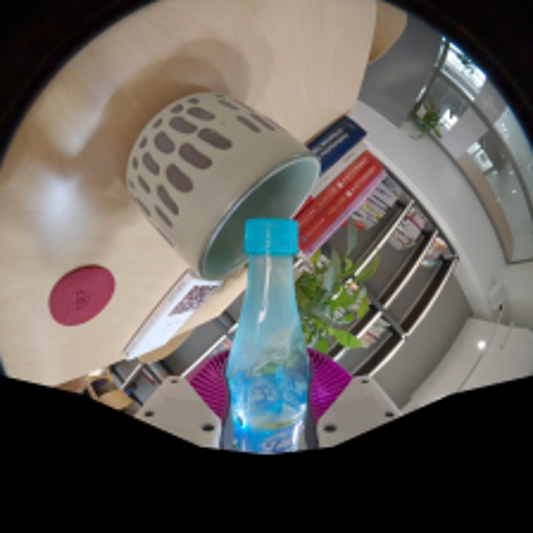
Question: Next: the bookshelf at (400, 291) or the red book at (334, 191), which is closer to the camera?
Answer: red book

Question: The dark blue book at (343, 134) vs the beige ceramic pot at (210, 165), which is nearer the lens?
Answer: beige ceramic pot

